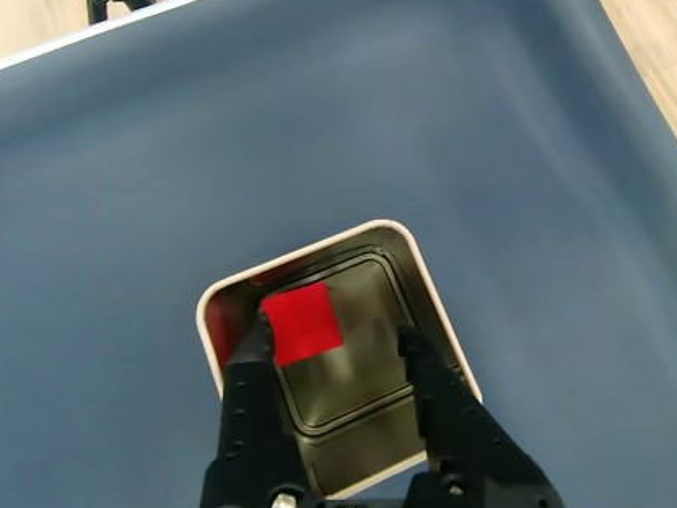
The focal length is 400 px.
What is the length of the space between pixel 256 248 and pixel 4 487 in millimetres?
171

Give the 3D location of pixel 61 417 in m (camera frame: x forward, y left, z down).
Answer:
(0.223, 0.143, 0.085)

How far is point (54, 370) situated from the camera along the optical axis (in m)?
0.228

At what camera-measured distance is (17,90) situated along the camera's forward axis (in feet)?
0.826

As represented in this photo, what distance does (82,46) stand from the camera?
257mm

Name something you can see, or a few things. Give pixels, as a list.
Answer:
- container [223,344]
- red cube [303,324]

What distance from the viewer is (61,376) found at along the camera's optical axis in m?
0.227

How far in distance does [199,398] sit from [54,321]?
0.091 meters

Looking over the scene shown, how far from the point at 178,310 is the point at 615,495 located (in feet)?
0.842

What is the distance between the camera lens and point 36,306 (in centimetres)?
23.4

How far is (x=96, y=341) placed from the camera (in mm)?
230

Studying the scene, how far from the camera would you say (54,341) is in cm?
23.1

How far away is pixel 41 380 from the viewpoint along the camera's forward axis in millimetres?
227

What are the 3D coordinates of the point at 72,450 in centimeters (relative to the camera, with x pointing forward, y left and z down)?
(22.0, 13.5, 10.0)
